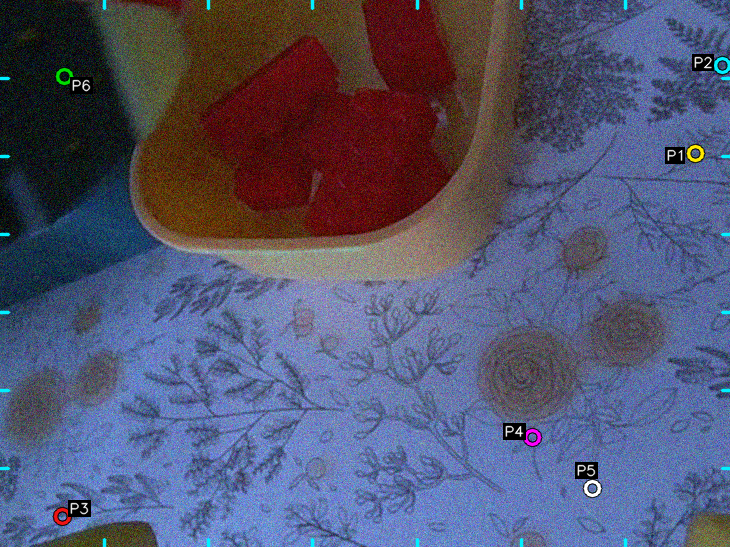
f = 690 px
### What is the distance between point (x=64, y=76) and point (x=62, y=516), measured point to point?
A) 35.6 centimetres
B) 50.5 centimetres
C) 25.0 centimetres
C) 25.0 centimetres

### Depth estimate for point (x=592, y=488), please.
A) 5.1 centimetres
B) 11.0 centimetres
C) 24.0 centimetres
C) 24.0 centimetres

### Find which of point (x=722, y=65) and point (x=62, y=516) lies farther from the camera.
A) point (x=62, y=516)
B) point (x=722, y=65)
A) point (x=62, y=516)

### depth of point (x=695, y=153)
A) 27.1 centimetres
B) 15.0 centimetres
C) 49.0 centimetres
A) 27.1 centimetres

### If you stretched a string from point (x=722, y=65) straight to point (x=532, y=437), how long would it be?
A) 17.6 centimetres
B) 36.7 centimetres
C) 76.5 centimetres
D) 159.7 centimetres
A) 17.6 centimetres

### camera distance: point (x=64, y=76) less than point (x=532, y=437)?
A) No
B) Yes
B) Yes

